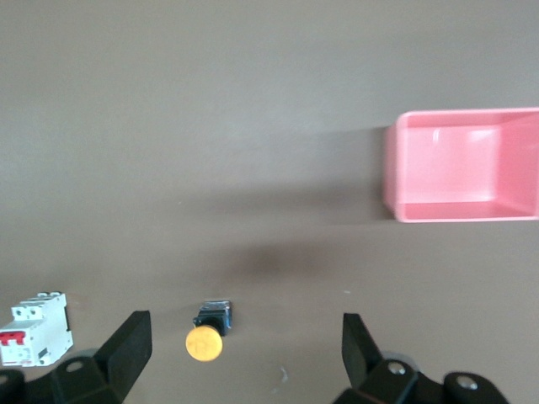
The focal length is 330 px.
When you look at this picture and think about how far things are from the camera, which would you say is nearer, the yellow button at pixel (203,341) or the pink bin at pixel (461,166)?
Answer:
The yellow button
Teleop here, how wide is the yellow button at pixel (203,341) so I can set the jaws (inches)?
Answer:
1.5 in
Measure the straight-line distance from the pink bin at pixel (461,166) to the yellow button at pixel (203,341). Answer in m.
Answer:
0.355 m
